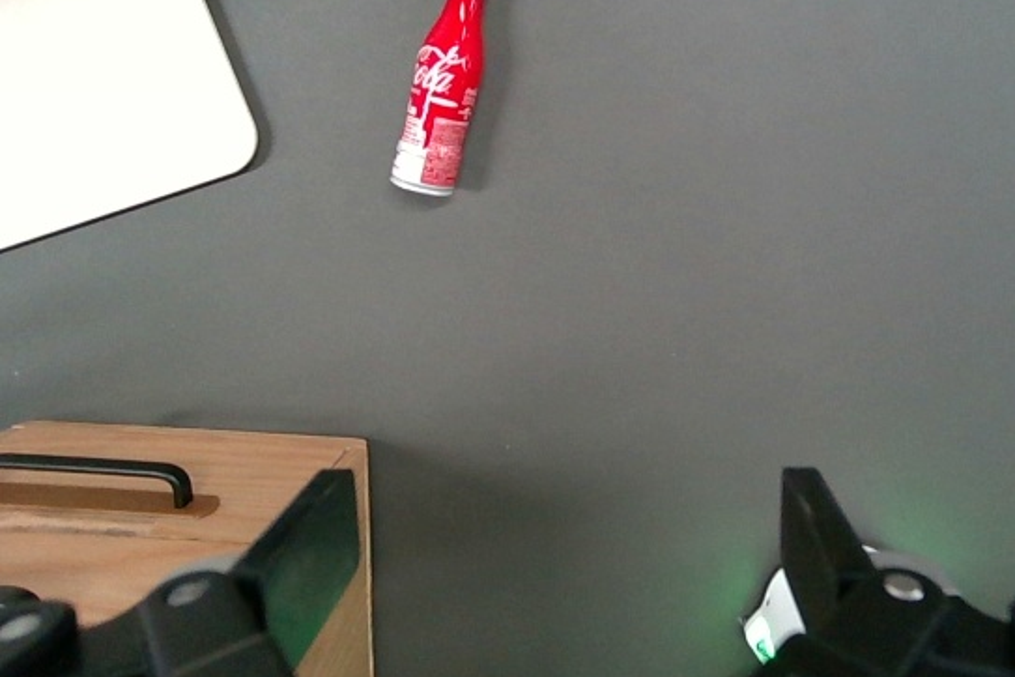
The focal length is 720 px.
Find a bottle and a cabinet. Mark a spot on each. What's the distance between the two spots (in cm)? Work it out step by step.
Bottle: at (440, 77), depth ≈ 58.1 cm
Cabinet: at (176, 505), depth ≈ 55.2 cm
Offset across the image ≈ 39.1 cm
Depth offset = 58.1 − 55.2 = 2.9 cm
Straight-line distance = √(offset across the image² + depth offset²) = √(39.1² + 2.9²) = 39.2 cm
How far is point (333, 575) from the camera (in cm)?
12.9
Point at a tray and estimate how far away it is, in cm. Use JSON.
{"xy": [208, 141], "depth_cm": 62.9}
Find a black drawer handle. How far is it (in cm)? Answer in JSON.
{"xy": [94, 464], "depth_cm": 55.9}
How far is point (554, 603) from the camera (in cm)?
71.4
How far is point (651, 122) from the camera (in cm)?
62.8
